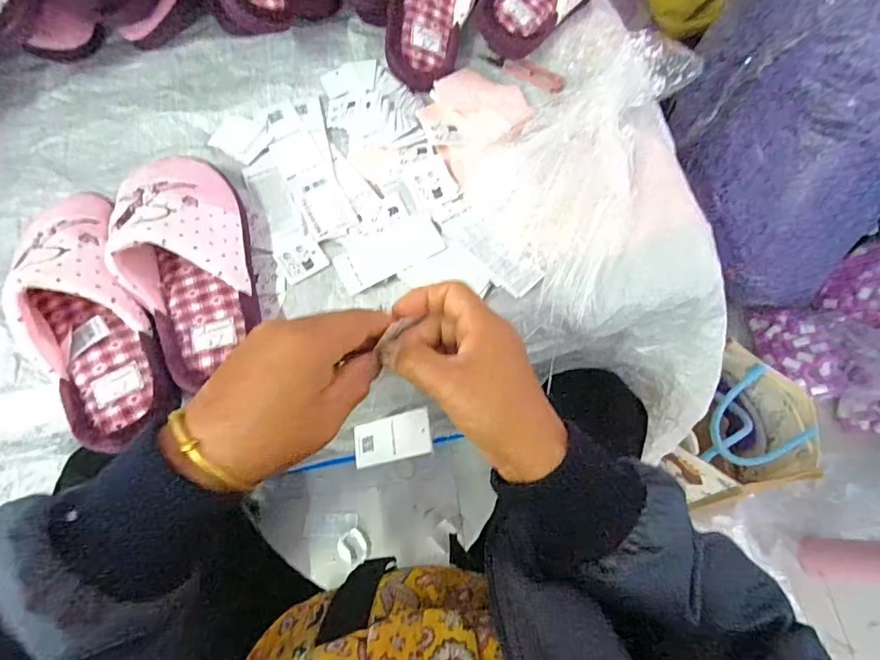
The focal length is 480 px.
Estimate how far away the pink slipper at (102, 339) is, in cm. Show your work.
Edge pixels: (43, 211), (126, 445)
Actual size across the view ~ 19.9 cm
Apparent size = sqrt((126 - 43)**2 + (445 - 211)**2) = 248 px
Distance from the camera = focal length * actual size / apparent size = 480 * 19.9 / 248 = 38.5 cm
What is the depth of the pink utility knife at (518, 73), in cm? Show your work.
Edge pixels: (482, 55), (563, 89)
Actual size across the view ~ 9.5 cm
Apparent size = sqrt((563 - 482)**2 + (89 - 55)**2) = 88 px
Distance from the camera = focal length * actual size / apparent size = 480 * 9.5 / 88 = 51.8 cm
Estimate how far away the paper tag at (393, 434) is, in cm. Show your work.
Edge pixels: (354, 446), (430, 429)
Actual size across the view ~ 8.0 cm
Apparent size = sqrt((430 - 354)**2 + (446 - 429)**2) = 78 px
Distance from the camera = focal length * actual size / apparent size = 480 * 8.0 / 78 = 49.2 cm
